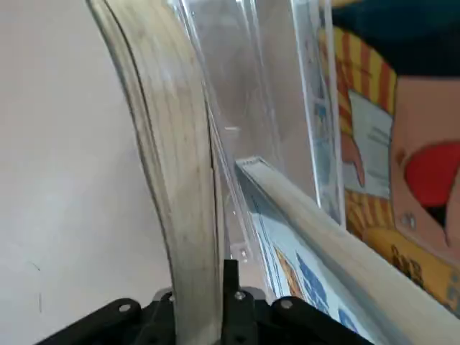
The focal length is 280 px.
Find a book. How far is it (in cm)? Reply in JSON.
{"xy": [149, 46], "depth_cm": 7.6}
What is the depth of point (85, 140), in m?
0.315
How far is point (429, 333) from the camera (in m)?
0.092
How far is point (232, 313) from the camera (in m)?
0.098
